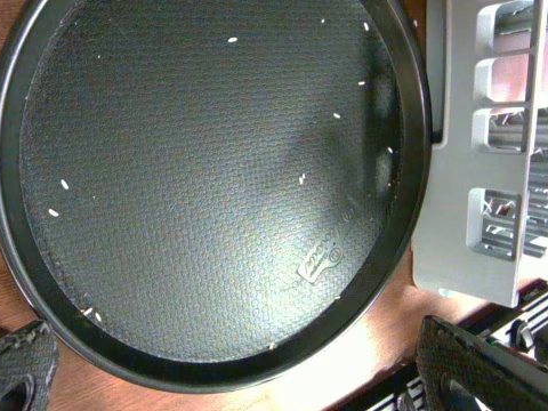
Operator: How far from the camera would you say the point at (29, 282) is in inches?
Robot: 8.2 in or so.
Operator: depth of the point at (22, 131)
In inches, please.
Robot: 8.1 in or so.
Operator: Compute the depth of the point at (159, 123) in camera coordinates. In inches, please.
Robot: 9.9 in from the camera.
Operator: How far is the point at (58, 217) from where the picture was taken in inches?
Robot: The depth is 8.9 in.
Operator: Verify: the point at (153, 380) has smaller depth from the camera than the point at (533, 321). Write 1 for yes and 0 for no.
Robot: 1
